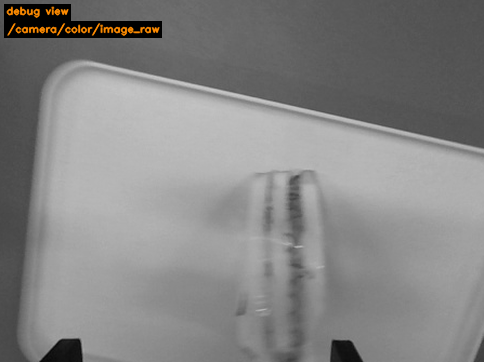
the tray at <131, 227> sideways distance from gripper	left 8 cm
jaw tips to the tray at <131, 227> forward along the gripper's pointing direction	19 cm
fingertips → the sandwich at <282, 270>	13 cm
